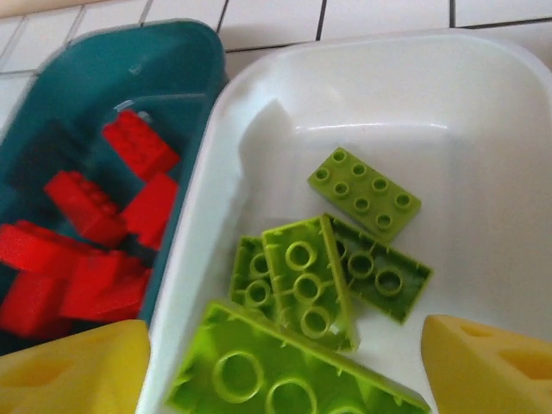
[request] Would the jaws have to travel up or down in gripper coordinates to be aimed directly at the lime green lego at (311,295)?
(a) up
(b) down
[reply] b
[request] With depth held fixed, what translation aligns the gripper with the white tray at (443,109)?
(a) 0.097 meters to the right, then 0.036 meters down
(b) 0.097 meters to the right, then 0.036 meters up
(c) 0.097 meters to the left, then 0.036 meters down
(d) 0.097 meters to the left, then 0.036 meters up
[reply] b
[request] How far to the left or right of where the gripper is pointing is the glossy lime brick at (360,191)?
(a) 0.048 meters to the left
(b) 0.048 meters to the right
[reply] b
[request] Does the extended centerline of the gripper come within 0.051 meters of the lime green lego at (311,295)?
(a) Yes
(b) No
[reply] a
